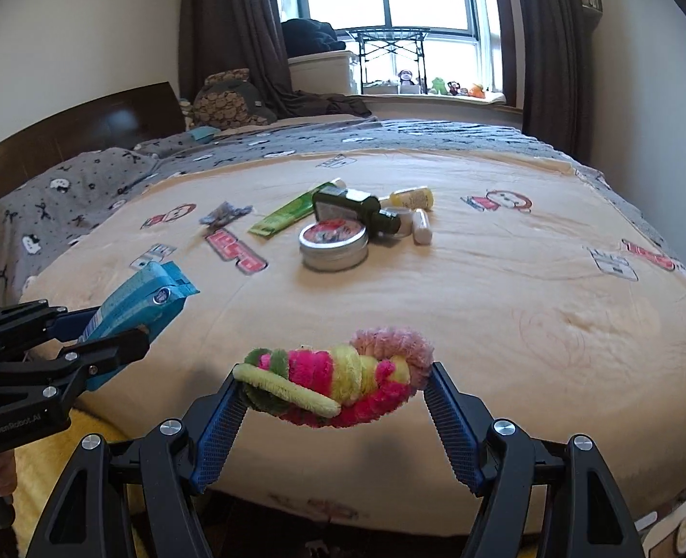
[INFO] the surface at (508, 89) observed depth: 1298 mm
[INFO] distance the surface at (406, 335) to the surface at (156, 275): 134 mm
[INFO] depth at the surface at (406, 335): 112 mm
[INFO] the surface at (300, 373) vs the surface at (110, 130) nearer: the surface at (300, 373)
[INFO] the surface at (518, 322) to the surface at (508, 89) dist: 1809 mm
